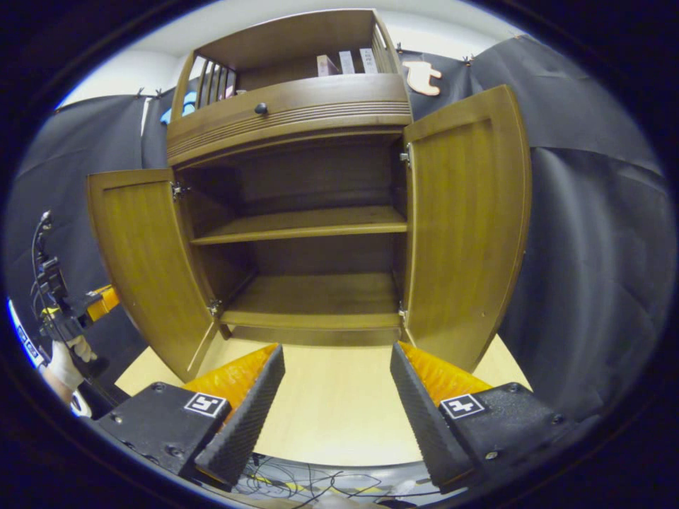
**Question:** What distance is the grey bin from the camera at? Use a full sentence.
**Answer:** I don't see the grey bin anywhere in the frame.

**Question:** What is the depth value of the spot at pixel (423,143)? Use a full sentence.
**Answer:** The z-distance from the camera to the spot at pixel (423,143) is 0.303 meters.

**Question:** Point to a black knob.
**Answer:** (261,107)

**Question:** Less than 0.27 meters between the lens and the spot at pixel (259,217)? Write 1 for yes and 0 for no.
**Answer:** 0

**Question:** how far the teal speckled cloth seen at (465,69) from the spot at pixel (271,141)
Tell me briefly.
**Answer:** I can't spot any teal speckled cloth.

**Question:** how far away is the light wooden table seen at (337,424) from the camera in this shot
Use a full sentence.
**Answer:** The light wooden table seen at (337,424) has a depth from the camera of 0.361 meters.

